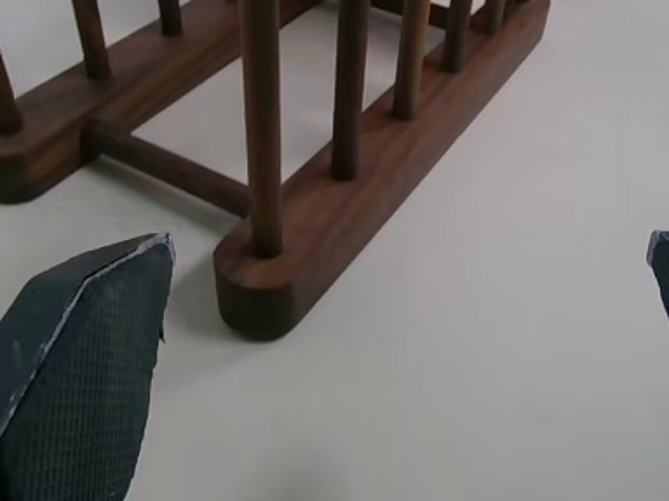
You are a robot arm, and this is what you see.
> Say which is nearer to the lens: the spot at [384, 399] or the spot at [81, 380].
spot at [81, 380]
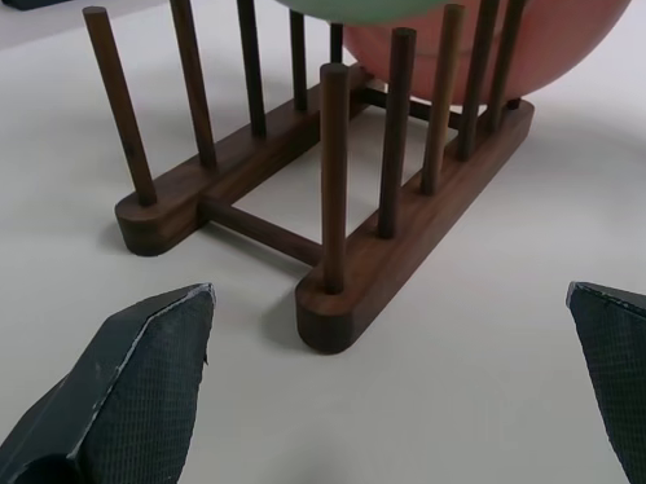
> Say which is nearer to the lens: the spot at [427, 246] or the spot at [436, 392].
spot at [436, 392]
